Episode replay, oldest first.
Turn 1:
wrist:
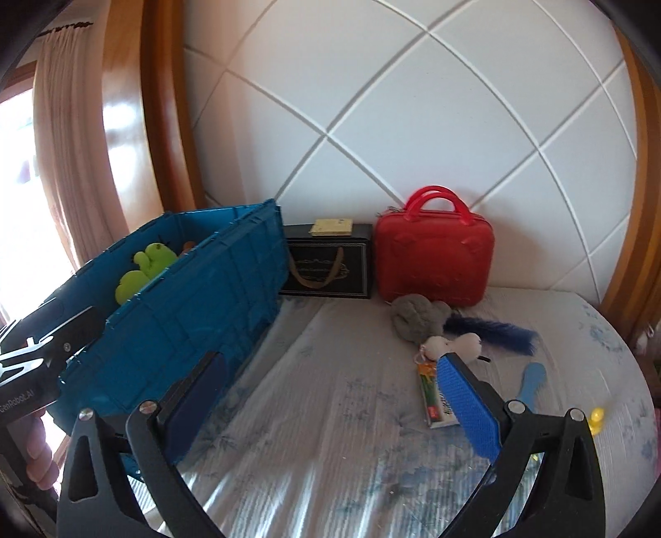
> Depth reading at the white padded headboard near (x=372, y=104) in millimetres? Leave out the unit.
534
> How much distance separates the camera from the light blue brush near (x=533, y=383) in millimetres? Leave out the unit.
374
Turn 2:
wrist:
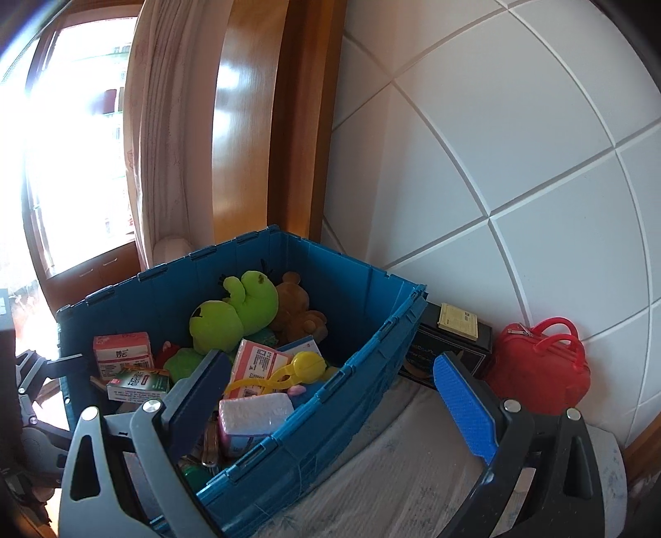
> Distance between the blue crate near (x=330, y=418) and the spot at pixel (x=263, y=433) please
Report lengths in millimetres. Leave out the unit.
83
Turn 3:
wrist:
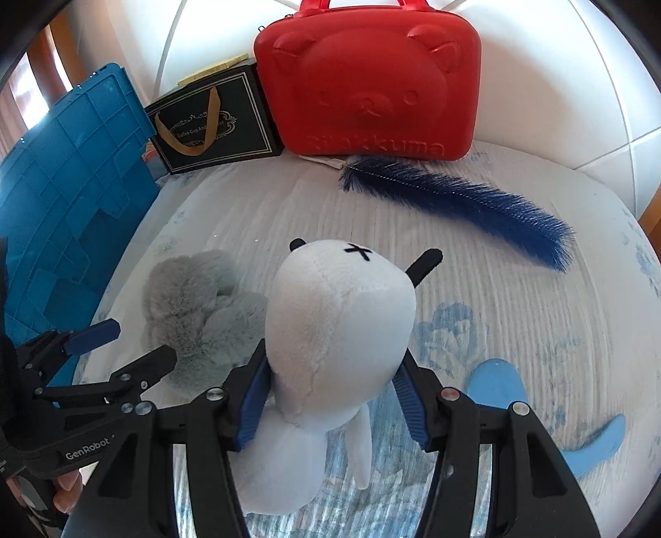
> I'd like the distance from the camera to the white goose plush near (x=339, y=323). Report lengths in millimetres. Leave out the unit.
77
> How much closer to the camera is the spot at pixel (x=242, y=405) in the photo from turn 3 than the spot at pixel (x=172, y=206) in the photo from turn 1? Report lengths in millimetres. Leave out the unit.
661
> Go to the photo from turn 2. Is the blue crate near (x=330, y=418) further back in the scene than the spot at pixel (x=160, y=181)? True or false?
false
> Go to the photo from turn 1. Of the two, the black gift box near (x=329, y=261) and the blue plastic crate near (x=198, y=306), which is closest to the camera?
blue plastic crate
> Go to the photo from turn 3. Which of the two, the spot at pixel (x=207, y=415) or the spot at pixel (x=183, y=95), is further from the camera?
spot at pixel (x=183, y=95)
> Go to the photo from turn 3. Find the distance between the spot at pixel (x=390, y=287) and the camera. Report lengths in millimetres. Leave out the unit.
80
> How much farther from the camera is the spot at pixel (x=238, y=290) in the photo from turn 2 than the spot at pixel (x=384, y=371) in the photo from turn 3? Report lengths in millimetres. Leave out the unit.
375
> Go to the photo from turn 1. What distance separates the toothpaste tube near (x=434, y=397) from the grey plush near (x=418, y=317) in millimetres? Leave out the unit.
182
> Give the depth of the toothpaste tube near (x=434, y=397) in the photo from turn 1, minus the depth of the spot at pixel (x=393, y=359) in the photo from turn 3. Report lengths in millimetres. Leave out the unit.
302
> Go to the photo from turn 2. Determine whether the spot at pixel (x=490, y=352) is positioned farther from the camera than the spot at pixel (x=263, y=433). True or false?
true
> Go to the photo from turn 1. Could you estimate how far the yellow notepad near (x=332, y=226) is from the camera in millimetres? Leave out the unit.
662
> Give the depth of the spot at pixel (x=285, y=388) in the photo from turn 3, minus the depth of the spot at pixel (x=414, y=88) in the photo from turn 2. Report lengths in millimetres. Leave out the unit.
-374
